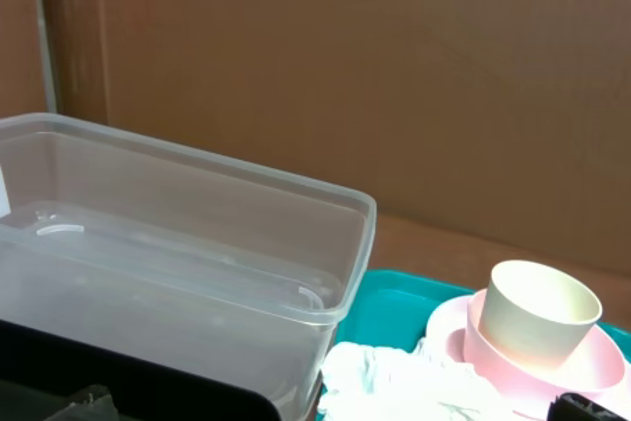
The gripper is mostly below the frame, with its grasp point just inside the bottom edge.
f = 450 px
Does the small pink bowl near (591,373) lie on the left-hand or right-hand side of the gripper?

From what I can see, right.

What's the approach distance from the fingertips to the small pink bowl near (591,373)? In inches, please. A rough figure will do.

Roughly 7 in.

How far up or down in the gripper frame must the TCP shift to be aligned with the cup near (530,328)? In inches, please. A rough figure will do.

The up/down offset of the cup near (530,328) from the tool axis, in the gripper frame, is 4 in down.

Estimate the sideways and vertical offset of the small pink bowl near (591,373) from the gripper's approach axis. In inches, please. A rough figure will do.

Move the gripper 7 in to the right and 6 in down.

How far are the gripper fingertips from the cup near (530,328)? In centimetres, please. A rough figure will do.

It measures 24 cm.

